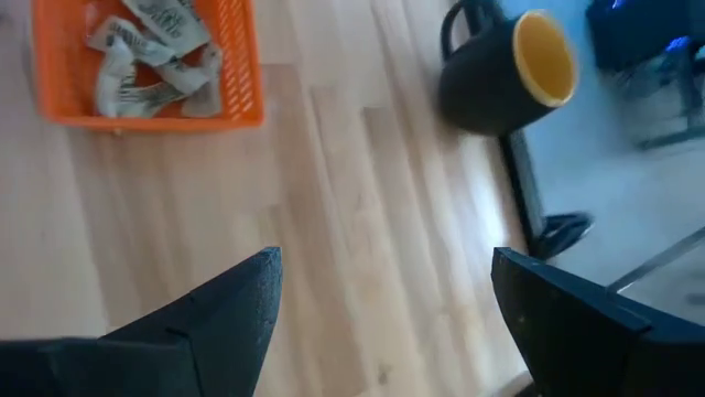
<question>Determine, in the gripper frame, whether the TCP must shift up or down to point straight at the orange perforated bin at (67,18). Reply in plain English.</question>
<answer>You'd move up.</answer>
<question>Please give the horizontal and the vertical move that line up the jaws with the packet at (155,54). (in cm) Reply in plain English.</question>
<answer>Go 14.1 cm left and 6.3 cm up.</answer>
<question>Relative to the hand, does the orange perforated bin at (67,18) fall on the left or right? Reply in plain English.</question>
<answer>Pretty sure it's left.</answer>
